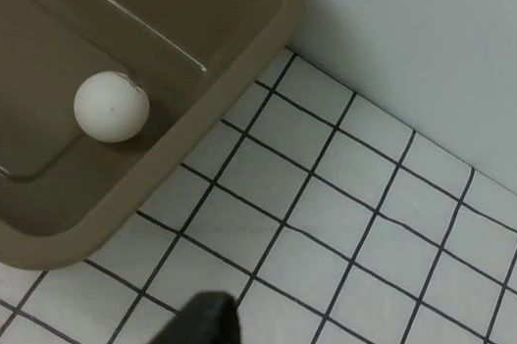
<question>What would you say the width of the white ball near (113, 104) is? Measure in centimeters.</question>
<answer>3.9 cm</answer>
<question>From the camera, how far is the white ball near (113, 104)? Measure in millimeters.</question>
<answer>483 mm</answer>
